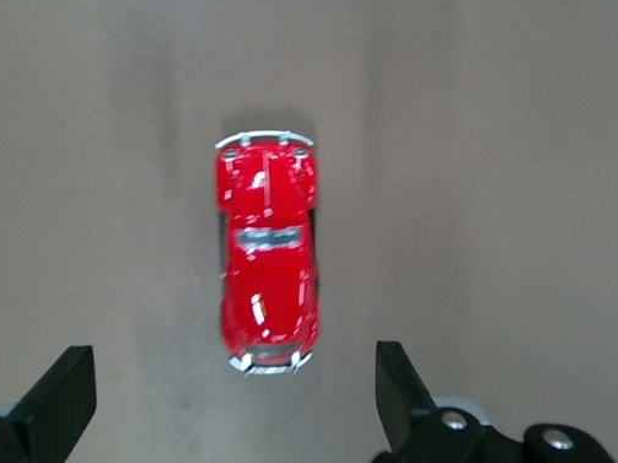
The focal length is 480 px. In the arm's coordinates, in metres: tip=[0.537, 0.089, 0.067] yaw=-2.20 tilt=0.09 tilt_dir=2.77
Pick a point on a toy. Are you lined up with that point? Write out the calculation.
Toy: at (268, 257)
Spot straight below the gripper: (241, 302)
Error right in the picture ≈ 0.012 m
Error up in the picture ≈ 0.020 m
Picture right, in the arm's axes = (cos(yaw), sin(yaw)) = (cos(-2.20), sin(-2.20)) = (-0.589, -0.808)
Picture up, in the arm's axes = (-sin(yaw), cos(yaw)) = (0.808, -0.589)
Move = error right × picture right + error up × picture up = 0.012 × (-0.589, -0.808) + 0.020 × (0.808, -0.589) = (0.009, -0.021) m
Goal = tip + move = (0.537, 0.089) + (0.009, -0.021) = (0.546, 0.068) m
Distance to move = √(0.009² + (-0.021)²) = 0.023 m
Lined up (within 0.02 m)? 0.023 ≥ 0.02, so no
